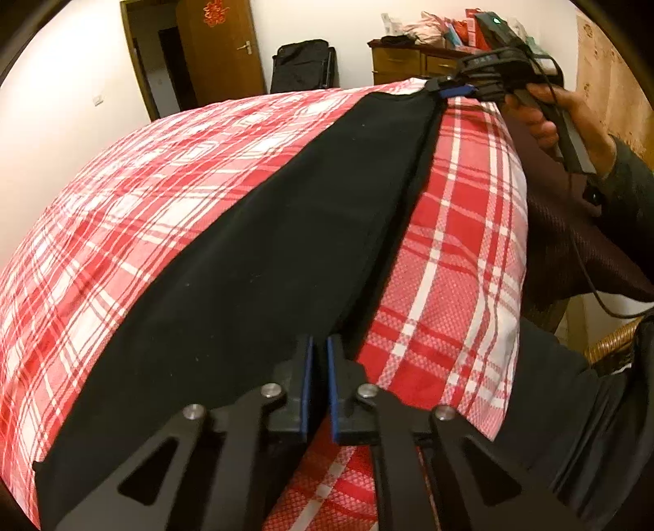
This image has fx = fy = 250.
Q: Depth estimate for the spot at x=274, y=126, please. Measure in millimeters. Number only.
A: 382
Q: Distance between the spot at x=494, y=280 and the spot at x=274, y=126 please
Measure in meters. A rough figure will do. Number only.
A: 0.42
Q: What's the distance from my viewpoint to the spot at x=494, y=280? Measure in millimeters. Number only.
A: 153
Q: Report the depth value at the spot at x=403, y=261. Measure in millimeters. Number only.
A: 166
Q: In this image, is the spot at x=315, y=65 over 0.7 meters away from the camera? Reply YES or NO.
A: YES.
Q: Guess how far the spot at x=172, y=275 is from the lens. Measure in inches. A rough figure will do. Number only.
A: 7
